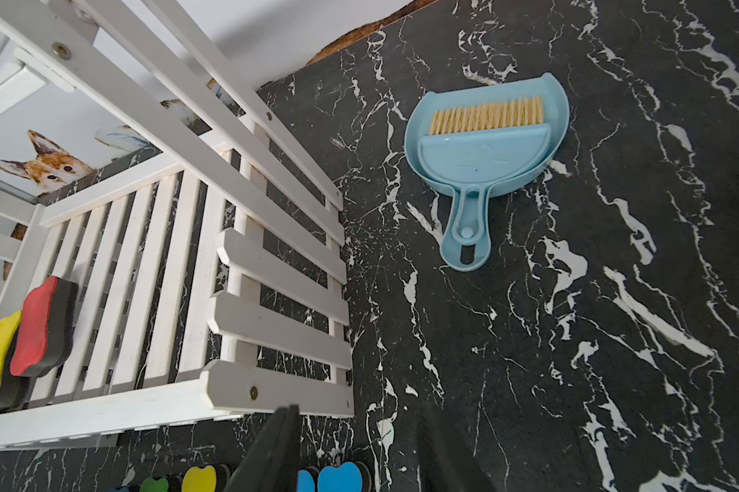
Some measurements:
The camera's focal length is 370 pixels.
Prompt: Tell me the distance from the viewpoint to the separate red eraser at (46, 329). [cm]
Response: 29.0 centimetres

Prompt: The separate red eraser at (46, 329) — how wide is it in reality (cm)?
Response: 4.4 centimetres

